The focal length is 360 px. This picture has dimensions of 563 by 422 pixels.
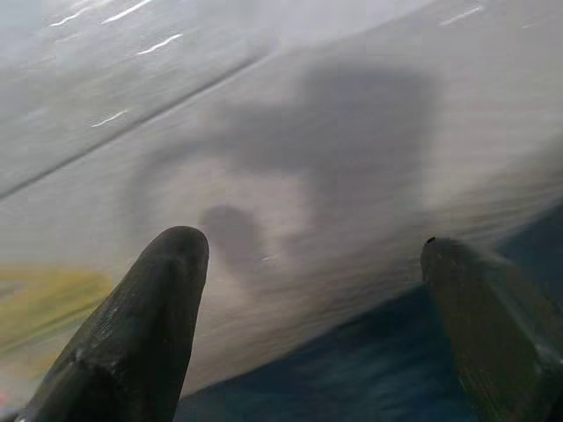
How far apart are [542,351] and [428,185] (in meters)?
0.113

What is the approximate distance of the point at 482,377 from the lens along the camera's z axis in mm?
73

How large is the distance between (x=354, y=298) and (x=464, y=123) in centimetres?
10.8

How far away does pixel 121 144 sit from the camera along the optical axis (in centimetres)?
11.8

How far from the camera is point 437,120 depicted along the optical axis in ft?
0.465

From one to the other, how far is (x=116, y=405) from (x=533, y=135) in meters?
0.187

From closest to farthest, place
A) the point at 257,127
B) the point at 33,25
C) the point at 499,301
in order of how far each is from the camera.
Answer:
the point at 499,301, the point at 33,25, the point at 257,127

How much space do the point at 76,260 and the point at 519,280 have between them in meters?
0.147

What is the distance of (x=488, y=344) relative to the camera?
7.0 centimetres

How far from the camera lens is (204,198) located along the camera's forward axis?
138 mm

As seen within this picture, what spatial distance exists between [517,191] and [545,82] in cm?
5.9

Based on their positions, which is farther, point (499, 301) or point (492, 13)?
point (492, 13)

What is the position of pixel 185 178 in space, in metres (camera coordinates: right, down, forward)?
(-0.036, -0.012, 0.131)

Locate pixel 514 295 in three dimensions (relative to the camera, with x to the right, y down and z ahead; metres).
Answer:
(0.043, 0.016, 0.066)

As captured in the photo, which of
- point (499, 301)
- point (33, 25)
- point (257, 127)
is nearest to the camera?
point (499, 301)

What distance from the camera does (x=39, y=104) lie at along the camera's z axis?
0.105m

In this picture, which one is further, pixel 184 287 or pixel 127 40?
pixel 127 40

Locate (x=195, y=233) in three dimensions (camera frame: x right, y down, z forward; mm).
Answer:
(-24, 6, 97)

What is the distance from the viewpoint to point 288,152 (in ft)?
0.441

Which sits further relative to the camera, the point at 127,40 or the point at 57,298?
the point at 57,298

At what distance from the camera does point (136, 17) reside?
0.100 meters

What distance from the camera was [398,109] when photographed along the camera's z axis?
13.4 centimetres

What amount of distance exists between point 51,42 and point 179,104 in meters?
0.037
